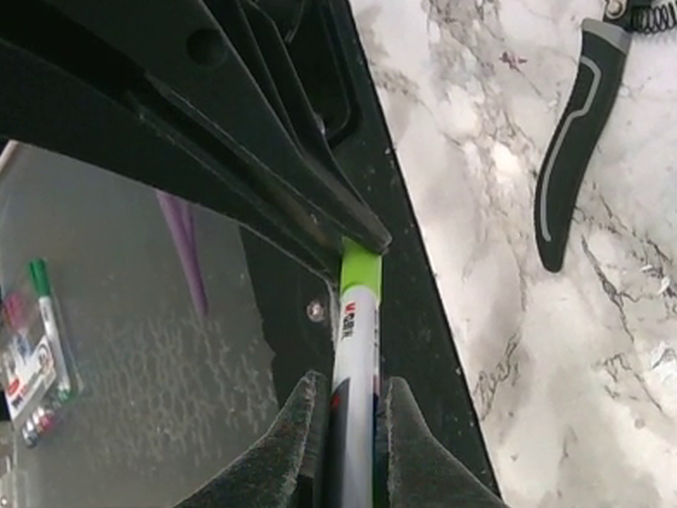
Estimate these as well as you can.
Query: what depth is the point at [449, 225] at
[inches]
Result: Approx. 12.8 inches
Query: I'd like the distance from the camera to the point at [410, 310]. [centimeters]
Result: Approx. 33.6 centimeters
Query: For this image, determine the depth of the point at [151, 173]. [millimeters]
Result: Approx. 161 millimeters
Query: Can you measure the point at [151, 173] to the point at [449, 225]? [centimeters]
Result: Approx. 19.1 centimeters
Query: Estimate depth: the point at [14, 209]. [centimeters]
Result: Approx. 71.6 centimeters
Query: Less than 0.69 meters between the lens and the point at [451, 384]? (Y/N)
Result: Y
